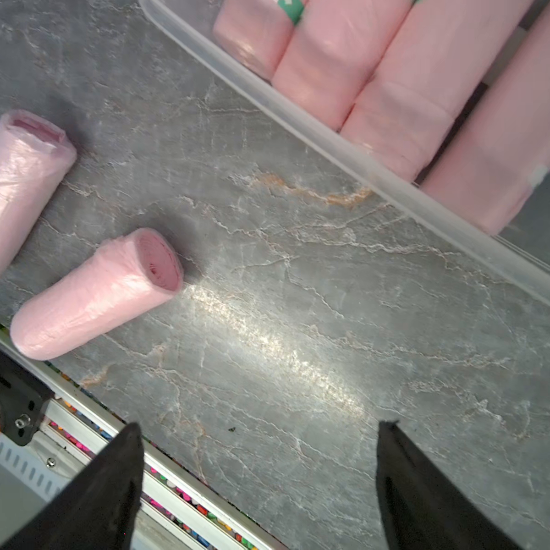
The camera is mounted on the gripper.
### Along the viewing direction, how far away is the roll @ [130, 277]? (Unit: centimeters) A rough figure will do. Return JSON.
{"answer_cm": 21}

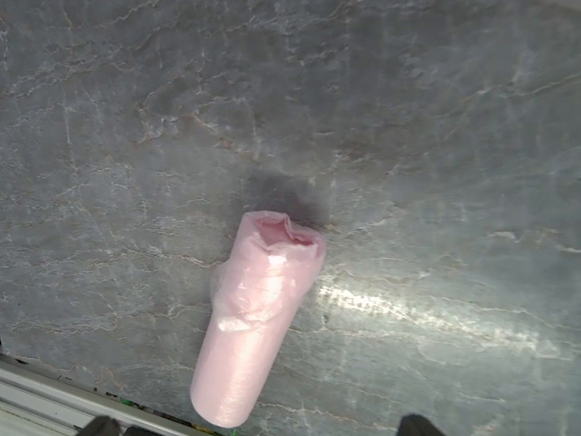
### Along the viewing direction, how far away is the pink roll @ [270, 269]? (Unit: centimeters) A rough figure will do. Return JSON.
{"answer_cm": 15}

